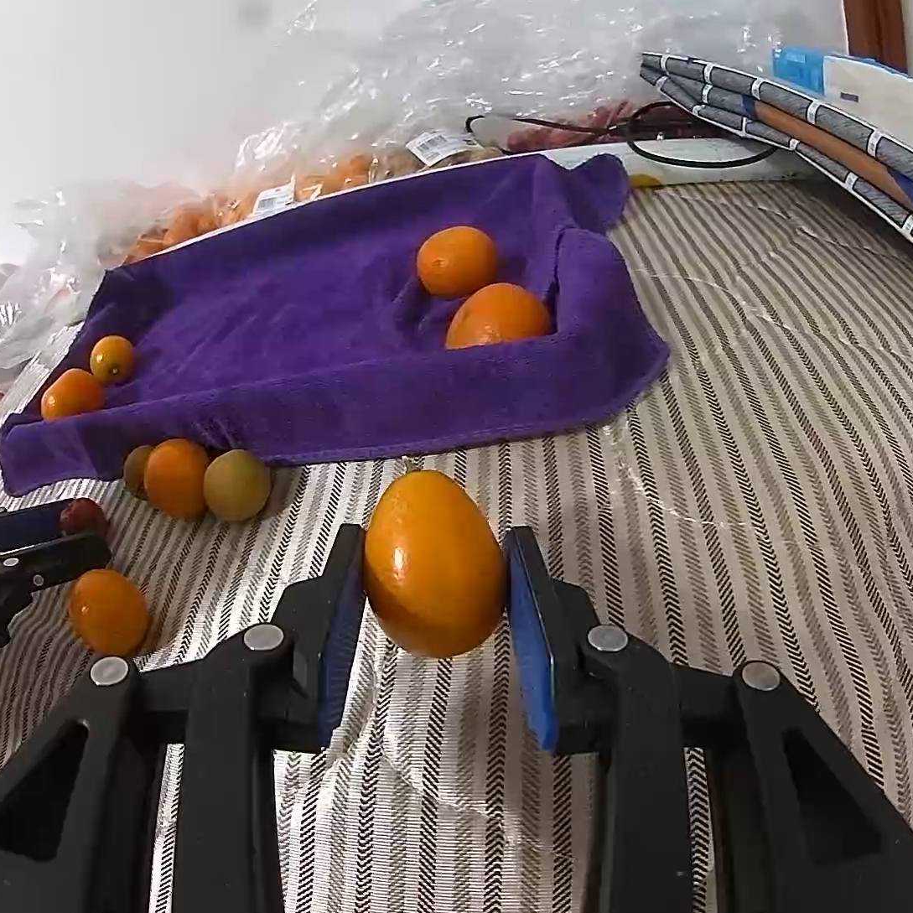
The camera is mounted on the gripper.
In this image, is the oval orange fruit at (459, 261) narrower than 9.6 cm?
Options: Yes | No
Yes

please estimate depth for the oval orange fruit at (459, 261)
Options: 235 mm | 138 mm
235 mm

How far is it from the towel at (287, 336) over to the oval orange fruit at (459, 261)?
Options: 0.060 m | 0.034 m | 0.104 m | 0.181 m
0.104 m

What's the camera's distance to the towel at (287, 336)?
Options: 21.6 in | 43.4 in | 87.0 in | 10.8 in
10.8 in

